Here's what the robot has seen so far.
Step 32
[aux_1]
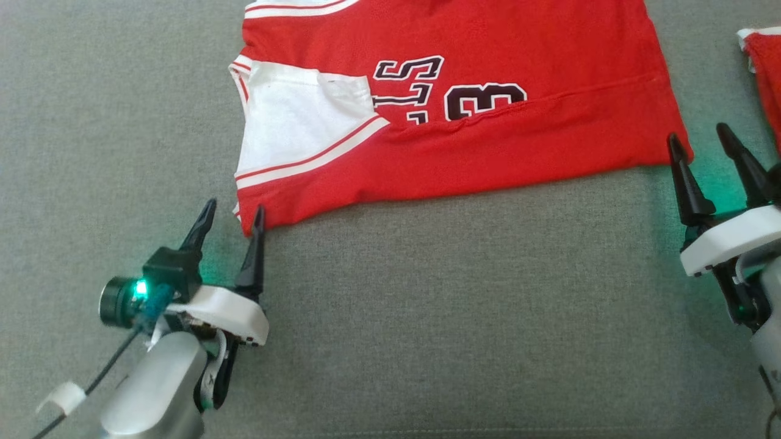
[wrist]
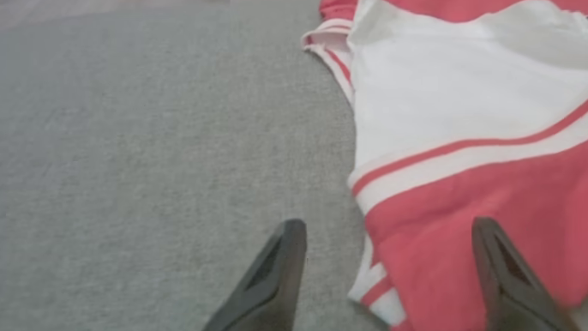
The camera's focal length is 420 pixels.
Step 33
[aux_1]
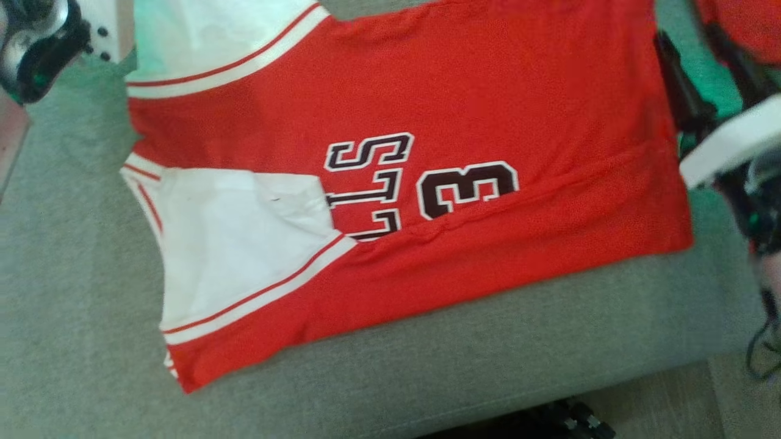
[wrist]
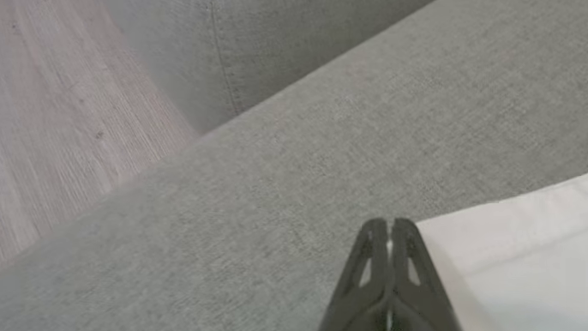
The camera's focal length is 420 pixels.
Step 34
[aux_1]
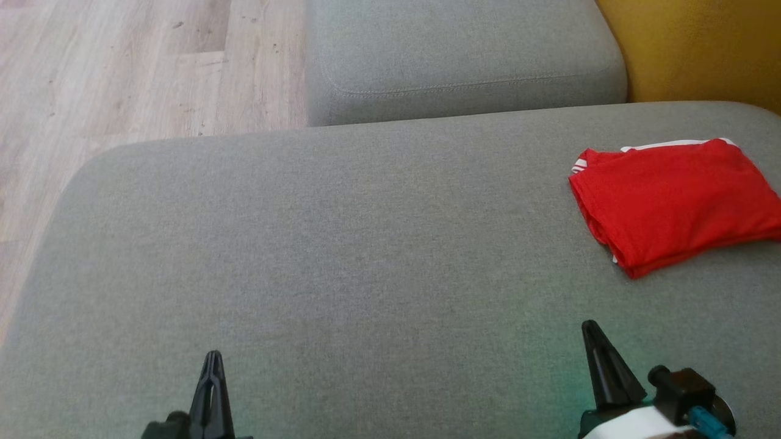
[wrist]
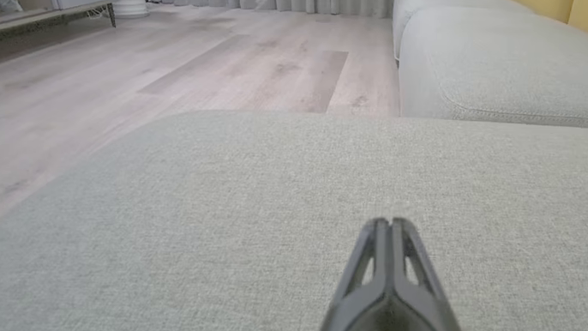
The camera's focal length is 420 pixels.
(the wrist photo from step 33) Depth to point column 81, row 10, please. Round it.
Somewhere near 81 centimeters.
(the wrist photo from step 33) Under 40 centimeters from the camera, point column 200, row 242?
Yes
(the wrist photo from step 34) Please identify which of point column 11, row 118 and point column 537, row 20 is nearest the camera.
Point column 537, row 20 is nearer.
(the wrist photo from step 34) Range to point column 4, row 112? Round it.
Estimated at 159 centimeters.
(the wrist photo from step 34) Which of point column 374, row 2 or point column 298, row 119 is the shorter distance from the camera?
Point column 298, row 119 is nearer.
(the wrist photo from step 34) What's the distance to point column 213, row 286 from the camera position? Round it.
Approximately 23 centimeters.
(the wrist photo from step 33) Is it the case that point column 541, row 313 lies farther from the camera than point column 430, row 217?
No
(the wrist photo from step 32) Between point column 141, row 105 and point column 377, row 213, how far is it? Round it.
That's roughly 13 centimeters.
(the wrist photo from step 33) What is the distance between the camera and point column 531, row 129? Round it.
Looks like 15 centimeters.
